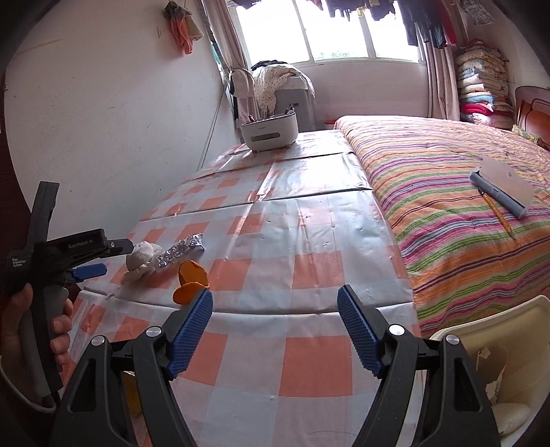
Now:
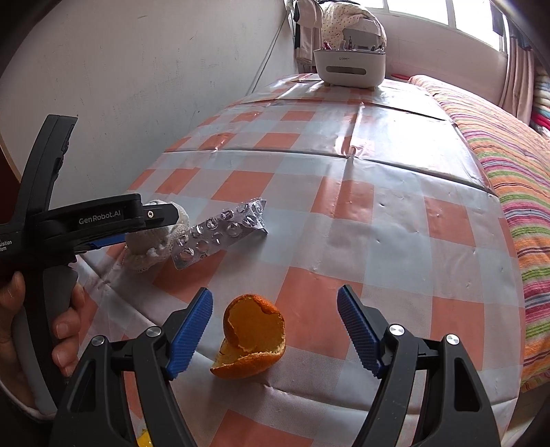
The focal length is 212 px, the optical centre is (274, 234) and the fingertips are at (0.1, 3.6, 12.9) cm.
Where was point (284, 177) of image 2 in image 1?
[215, 222]
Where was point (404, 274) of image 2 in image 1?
[276, 249]
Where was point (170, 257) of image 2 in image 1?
[153, 267]
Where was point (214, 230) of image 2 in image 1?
[176, 251]
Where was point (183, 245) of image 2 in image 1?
[160, 260]
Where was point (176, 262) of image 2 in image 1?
[157, 269]
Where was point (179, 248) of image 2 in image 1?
[158, 262]
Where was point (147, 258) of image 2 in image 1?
[140, 269]
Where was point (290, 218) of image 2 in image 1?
[217, 240]
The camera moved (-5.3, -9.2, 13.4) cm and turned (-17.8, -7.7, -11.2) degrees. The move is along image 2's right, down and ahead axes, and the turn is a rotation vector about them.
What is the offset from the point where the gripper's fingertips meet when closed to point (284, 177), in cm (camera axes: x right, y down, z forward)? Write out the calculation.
Match in image 1: (215, 222)
Lens distortion: too large to triangulate
Depth ≈ 22.9 cm
Right of the camera = (x - centre x) × depth / focal length = (284 - 274) × 22.9 / 212 = 1.1 cm
Down from the camera = (y - centre y) × depth / focal length = (177 - 234) × 22.9 / 212 = -6.2 cm
Offset = (right, down, depth) - fingertips = (1.1, -6.2, 22.9) - (0.1, 3.6, 12.9) = (1.0, -9.8, 10.0) cm
Between the fingers? no
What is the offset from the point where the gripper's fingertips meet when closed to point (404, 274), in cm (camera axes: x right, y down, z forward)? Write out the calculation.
Match in image 1: (276, 249)
Lens distortion: too large to triangulate
Depth ≈ 13.4 cm
Right of the camera ≈ 9.6 cm
Down from the camera ≈ 3.0 cm
Offset = (right, down, depth) - fingertips = (9.6, 3.0, 13.4) - (0.1, 3.6, 12.9) = (9.5, -0.6, 0.5) cm
Between the fingers? no
